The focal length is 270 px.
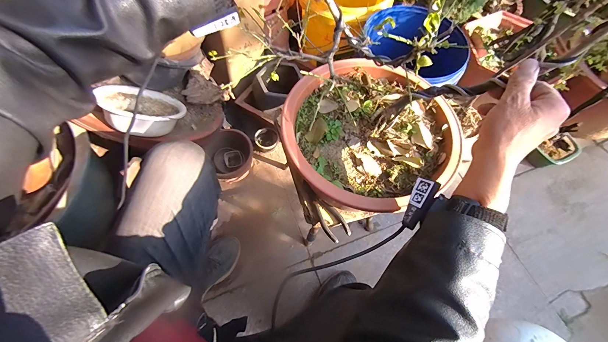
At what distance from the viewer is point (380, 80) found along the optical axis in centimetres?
53.6

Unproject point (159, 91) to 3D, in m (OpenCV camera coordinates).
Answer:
(-0.419, -0.231, 0.779)

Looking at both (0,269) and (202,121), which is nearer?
(0,269)

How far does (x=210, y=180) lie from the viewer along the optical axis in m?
0.540

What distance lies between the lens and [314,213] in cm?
59.5

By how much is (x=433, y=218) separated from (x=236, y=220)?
0.707m

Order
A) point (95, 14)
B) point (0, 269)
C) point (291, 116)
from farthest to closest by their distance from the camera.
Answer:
1. point (291, 116)
2. point (95, 14)
3. point (0, 269)

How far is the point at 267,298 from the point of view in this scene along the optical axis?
79.7 centimetres

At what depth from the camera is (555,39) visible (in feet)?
3.183

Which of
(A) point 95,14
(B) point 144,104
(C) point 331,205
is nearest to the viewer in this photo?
(A) point 95,14

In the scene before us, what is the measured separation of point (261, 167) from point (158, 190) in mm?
523

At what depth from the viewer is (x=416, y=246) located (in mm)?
317

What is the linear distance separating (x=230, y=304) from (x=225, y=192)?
0.355m

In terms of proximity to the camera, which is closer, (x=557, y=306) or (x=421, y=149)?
(x=421, y=149)

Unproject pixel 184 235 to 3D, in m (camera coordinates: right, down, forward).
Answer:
(-0.221, 0.119, 0.499)

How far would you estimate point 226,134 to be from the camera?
0.894 metres

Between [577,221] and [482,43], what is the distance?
28.80 inches

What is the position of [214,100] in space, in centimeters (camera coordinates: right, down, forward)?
(-26.8, -21.1, 80.1)

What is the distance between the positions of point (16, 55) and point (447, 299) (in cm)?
43.7

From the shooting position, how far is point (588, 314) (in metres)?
0.845

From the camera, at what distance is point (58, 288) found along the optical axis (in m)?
0.167

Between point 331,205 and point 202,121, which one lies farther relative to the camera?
point 202,121

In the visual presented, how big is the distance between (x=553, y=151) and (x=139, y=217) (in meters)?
1.334
